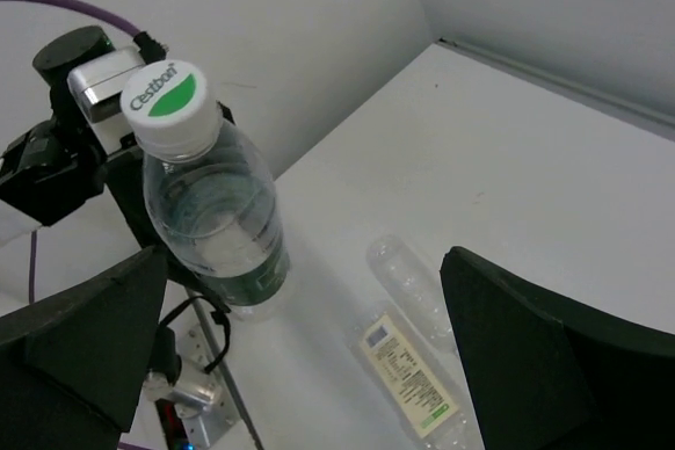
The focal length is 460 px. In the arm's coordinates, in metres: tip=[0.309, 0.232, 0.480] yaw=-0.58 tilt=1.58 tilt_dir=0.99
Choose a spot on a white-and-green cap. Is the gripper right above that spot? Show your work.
White-and-green cap: at (168, 102)
Going straight down, the gripper lands: below the picture
Offset right in the picture ≈ -0.032 m
Offset up in the picture ≈ 0.049 m
Picture right, in the arm's axes = (cos(yaw), sin(yaw)) = (cos(-0.58), sin(-0.58)) = (0.836, -0.548)
Picture up, in the arm's axes = (-sin(yaw), cos(yaw)) = (0.548, 0.836)
Move = offset right * picture right + offset up * picture up = -0.032 * (0.836, -0.548) + 0.049 * (0.548, 0.836) = (0.000, 0.059) m
New position = tip + move = (0.309, 0.232) + (0.000, 0.059) = (0.309, 0.291) m
Distance to move = sqrt(0.000^2 + 0.059^2) = 0.059 m
Lined up (within 0.02 m)? 0.059 >= 0.02, so no
